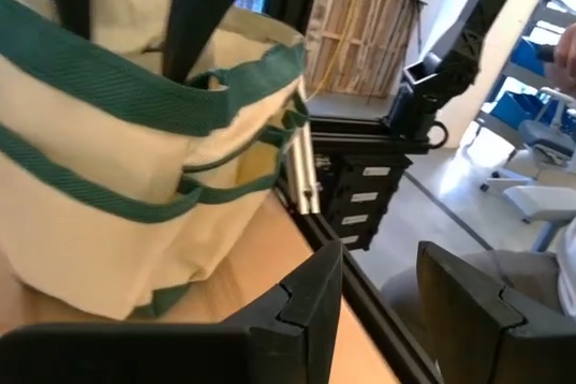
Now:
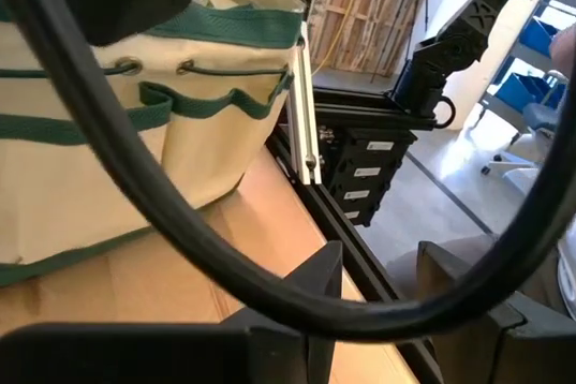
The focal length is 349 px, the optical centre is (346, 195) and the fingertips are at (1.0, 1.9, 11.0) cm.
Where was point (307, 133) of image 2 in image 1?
[304, 165]
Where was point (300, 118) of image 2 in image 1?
[298, 152]
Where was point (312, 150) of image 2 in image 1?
[310, 181]
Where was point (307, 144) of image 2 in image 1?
[304, 175]
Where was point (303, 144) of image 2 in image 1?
[300, 176]
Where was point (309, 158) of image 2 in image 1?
[307, 188]
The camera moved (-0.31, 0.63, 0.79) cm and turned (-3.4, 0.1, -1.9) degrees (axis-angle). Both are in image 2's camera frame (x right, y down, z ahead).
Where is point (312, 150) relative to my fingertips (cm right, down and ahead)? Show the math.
Match in image 1: (310, 181)
Lens distortion: small
Corrected for the turn = (310, 181) rotated by (3.4, -0.1, 1.9) degrees = (310, 159)
Disparity in y = 159 - 150 = 9 px, too small to triangulate
Depth by eye ≈ 32.0 cm
Right of the camera = (x - centre x) × depth / focal length = (312 - 346) × 32.0 / 349 = -3.1 cm
Down from the camera = (y - centre y) × depth / focal length = (150 - 195) × 32.0 / 349 = -4.1 cm
Offset = (right, down, depth) - fingertips = (-3.1, -4.1, 32.0) - (1.0, 1.9, 11.0) = (-4.1, -6.0, 21.0) cm
Between the fingers? no
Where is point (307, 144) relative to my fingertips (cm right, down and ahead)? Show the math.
Match in image 1: (304, 175)
Lens distortion: small
Corrected for the turn = (304, 175) rotated by (3.4, -0.1, 1.9) degrees = (304, 153)
Disparity in y = 153 - 144 = 9 px, too small to triangulate
Depth by eye ≈ 32.0 cm
Right of the camera = (x - centre x) × depth / focal length = (307 - 346) × 32.0 / 349 = -3.6 cm
Down from the camera = (y - centre y) × depth / focal length = (144 - 195) × 32.0 / 349 = -4.7 cm
Offset = (right, down, depth) - fingertips = (-3.6, -4.7, 32.0) - (1.0, 1.9, 11.0) = (-4.6, -6.6, 21.0) cm
Between the fingers? no
